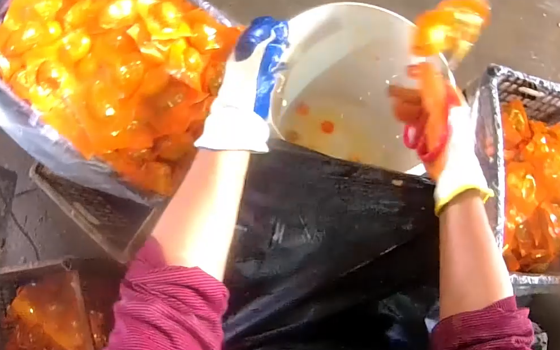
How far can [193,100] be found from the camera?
522 millimetres

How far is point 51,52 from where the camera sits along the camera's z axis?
0.419 m

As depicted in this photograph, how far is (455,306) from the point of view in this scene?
0.974ft

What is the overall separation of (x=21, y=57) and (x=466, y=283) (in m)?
0.645

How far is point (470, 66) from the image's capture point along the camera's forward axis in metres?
0.988

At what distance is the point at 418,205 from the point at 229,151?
0.712 feet

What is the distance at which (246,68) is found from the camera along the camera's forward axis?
34.8 centimetres

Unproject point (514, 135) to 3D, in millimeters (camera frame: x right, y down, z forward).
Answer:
(545, -106, 674)

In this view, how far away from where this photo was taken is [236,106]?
0.336 m

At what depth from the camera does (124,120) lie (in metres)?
0.505

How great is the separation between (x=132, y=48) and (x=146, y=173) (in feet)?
0.660

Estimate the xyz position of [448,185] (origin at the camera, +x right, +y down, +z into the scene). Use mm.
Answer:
(177, 7, 336)

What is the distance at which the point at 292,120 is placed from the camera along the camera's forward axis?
813 millimetres

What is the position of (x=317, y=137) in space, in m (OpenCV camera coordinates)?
(0.089, -0.091, 0.831)

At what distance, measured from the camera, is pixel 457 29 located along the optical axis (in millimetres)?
356

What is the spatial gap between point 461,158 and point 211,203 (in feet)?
0.859
